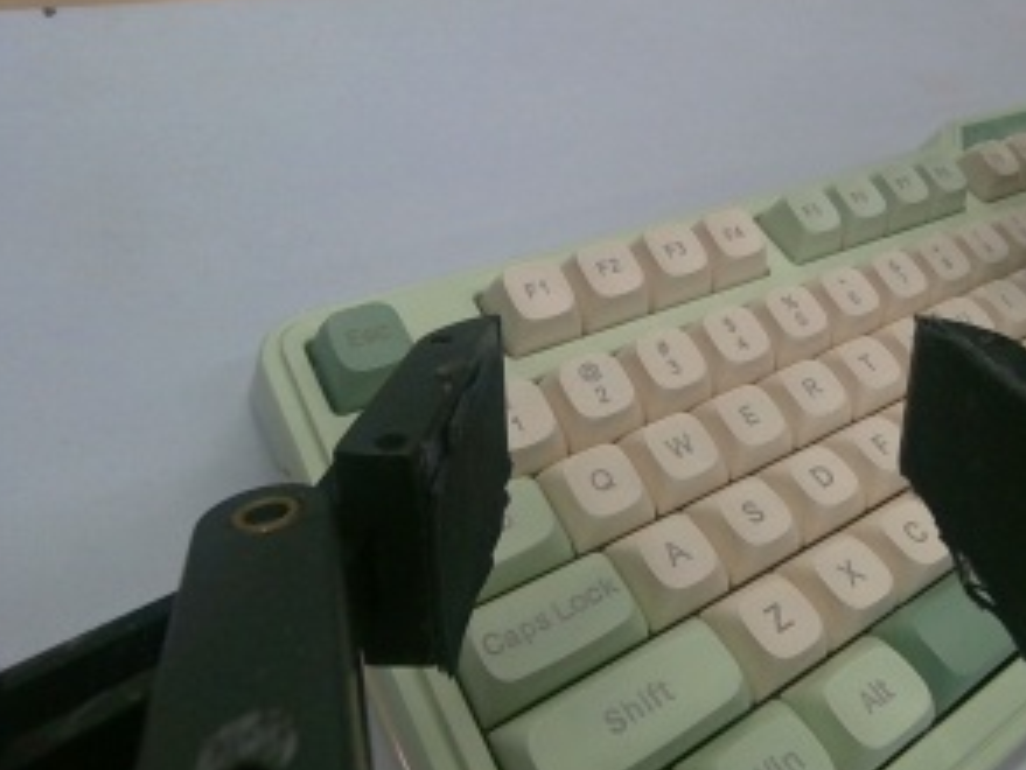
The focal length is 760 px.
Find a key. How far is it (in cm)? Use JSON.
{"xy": [544, 631], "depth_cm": 12.4}
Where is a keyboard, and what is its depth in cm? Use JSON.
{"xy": [730, 631], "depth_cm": 13.2}
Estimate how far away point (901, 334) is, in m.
0.19
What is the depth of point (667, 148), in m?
0.29
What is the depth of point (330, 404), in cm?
14.9
